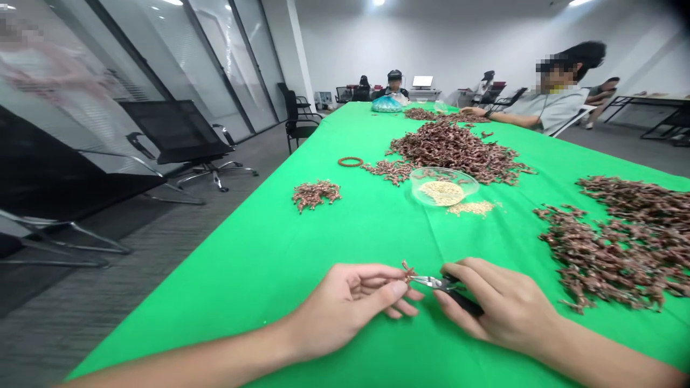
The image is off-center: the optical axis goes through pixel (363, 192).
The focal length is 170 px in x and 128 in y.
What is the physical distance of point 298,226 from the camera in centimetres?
32.2

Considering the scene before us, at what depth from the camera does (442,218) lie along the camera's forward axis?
1.131 ft

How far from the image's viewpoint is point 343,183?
0.45 metres

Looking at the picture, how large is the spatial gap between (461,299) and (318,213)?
277 mm

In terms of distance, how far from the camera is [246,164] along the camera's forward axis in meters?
2.88

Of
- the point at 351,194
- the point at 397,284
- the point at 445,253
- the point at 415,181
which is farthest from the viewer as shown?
the point at 415,181

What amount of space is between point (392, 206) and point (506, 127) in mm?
1109

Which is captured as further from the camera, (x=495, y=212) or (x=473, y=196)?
(x=473, y=196)

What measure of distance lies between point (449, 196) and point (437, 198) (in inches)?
1.02

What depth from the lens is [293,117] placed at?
2008mm

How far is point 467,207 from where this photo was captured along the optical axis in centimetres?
37.3

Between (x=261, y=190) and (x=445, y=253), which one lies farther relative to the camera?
(x=261, y=190)

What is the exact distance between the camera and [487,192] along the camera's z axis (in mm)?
426

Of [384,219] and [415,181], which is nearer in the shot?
[384,219]

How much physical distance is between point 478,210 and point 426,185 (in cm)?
13.2

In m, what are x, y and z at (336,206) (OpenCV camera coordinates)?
(-0.059, 0.039, 0.370)

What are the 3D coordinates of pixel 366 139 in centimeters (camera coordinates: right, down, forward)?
(1.4, -32.5, 77.8)

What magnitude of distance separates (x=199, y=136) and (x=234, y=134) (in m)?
1.46

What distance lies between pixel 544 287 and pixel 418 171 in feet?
1.25

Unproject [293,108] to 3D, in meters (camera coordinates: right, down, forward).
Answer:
(-0.805, -1.306, 1.966)

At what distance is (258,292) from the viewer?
0.23m

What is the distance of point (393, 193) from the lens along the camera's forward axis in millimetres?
414

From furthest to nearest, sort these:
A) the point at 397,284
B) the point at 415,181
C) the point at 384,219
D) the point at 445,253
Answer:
the point at 415,181 → the point at 384,219 → the point at 445,253 → the point at 397,284
